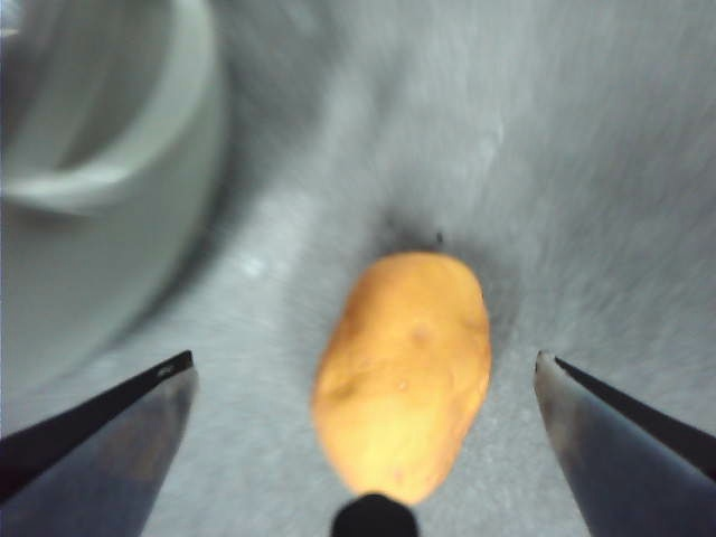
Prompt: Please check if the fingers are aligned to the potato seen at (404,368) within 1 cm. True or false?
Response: false

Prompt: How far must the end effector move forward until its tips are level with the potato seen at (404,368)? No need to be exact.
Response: approx. 4 cm

